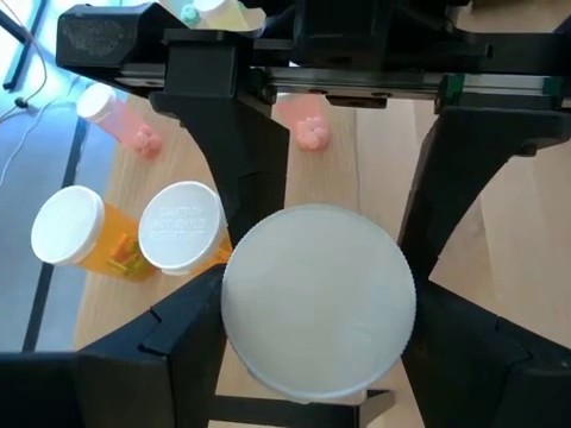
distance from camera to the surface at x=306, y=85? about 13.2 cm
distance from camera to the surface at x=25, y=247? about 168.8 cm
distance from camera to the surface at x=57, y=284? about 154.0 cm
distance from camera to the surface at x=333, y=176? about 25.1 cm
distance from camera to the surface at x=63, y=241? about 21.4 cm
distance from camera to the surface at x=188, y=266? about 18.6 cm
what depth is the surface at x=49, y=88 at about 214.6 cm
Roughly how far is the surface at x=333, y=176 from the surface at x=188, y=266 in the actual scene? about 11.4 cm
